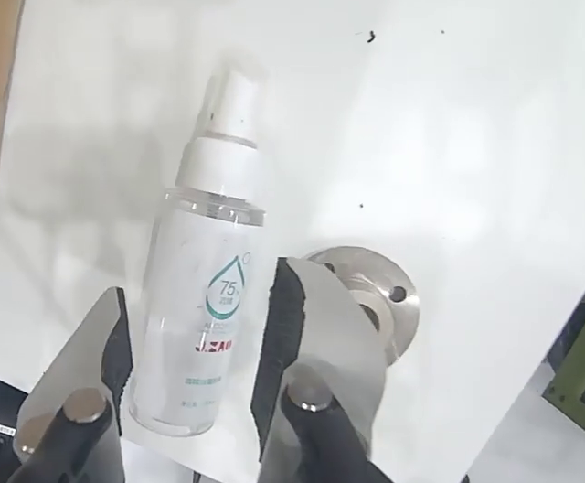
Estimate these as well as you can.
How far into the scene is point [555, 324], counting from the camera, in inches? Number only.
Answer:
7.7
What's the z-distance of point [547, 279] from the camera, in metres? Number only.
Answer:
0.193
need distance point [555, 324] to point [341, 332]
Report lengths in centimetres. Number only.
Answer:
13.4
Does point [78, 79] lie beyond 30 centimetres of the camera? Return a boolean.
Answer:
false
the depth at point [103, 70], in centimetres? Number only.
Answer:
18.4
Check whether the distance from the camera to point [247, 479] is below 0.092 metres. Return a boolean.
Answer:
false
